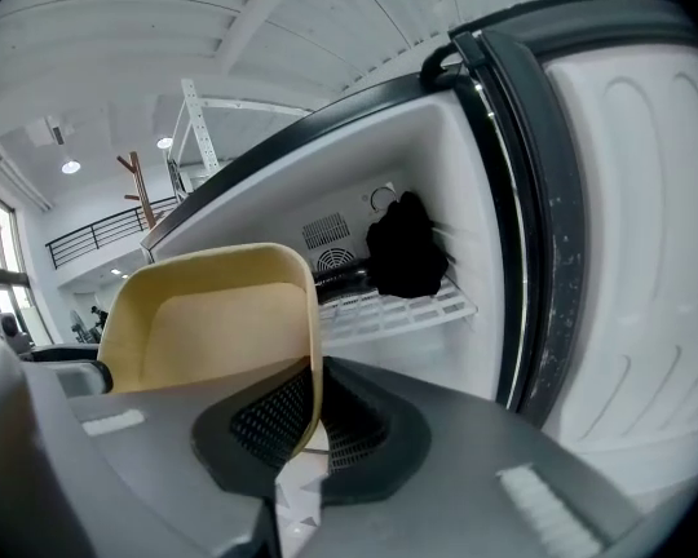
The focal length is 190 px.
yellow bin (x, y) ... [216, 319]
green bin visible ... No
camera proximity the spot at [321, 84] vs the spot at [149, 171] ... The spot at [321, 84]
